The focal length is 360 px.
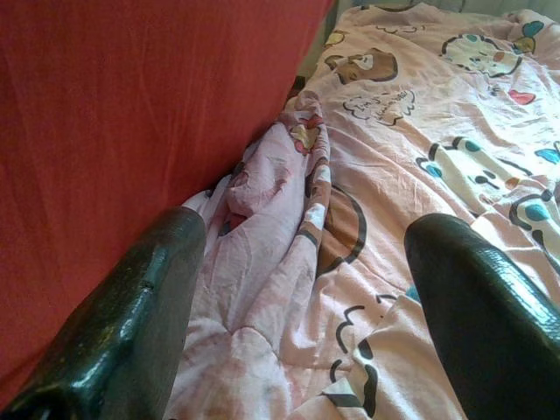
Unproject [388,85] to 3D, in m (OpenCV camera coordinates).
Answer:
(0.228, -0.270, 0.732)

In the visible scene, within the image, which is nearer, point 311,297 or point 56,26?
point 56,26

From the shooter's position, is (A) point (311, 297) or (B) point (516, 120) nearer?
(A) point (311, 297)

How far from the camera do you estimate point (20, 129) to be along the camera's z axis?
0.464ft

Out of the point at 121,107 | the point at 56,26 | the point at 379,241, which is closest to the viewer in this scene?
the point at 56,26

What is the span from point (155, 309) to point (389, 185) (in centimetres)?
45.9

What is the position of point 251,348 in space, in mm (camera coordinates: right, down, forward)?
(-25, 119, 303)

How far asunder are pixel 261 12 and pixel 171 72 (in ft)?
0.417

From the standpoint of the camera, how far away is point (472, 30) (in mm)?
960

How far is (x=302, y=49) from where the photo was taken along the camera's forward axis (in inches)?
19.33

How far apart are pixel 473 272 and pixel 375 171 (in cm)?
45.8

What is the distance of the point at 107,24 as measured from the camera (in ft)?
0.514

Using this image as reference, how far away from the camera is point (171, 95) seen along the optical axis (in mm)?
245

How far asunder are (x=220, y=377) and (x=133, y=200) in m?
0.163

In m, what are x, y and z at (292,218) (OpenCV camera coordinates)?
(0.014, 0.007, 0.396)

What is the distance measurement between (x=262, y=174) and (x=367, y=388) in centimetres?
26.3

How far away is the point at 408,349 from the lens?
286 millimetres

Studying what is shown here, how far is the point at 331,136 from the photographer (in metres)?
0.589

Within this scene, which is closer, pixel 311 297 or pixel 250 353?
pixel 250 353

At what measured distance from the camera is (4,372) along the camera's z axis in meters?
0.223

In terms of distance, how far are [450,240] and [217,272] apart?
0.942 ft

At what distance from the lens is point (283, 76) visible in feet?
1.586

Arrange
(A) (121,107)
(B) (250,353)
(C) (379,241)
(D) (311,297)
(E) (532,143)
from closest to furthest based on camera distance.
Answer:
(A) (121,107) < (B) (250,353) < (D) (311,297) < (C) (379,241) < (E) (532,143)
